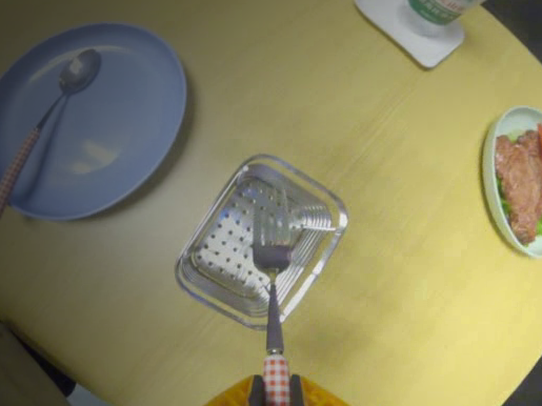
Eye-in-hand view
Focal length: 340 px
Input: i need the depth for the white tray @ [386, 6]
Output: 34.9cm
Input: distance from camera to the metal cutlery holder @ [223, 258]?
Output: 29.1cm
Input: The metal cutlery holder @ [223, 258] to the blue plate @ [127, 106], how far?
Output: 18.5cm
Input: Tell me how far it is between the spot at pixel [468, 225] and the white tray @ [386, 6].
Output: 32.3cm
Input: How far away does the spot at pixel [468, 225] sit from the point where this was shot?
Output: 33.8cm
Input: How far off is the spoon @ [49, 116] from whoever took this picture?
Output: 28.2cm
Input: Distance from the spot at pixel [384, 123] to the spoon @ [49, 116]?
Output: 33.7cm
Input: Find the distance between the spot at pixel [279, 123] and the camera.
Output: 32.1cm
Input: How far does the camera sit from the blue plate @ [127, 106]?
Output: 29.4cm
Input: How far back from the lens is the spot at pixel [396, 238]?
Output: 32.5cm
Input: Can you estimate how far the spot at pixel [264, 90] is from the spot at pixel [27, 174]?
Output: 24.8cm
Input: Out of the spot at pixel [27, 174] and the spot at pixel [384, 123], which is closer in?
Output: the spot at pixel [27, 174]
